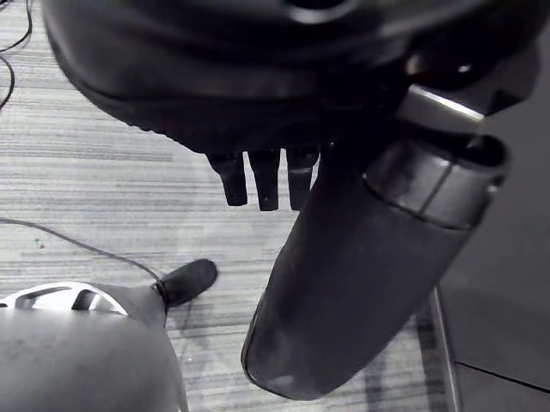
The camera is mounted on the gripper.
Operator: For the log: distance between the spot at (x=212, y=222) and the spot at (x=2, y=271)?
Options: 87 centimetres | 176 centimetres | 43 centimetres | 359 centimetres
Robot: 43 centimetres
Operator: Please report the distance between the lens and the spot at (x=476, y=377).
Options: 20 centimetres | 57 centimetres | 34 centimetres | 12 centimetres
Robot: 34 centimetres
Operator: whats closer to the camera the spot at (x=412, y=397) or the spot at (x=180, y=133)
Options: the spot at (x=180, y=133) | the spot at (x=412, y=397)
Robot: the spot at (x=180, y=133)
